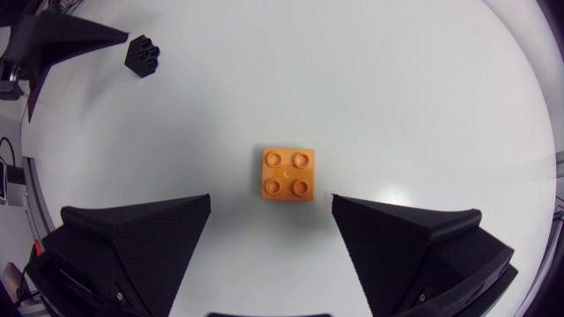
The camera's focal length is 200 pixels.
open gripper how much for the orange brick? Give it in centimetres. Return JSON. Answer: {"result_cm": 3.2}
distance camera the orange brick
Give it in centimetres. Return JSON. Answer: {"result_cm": 11.9}
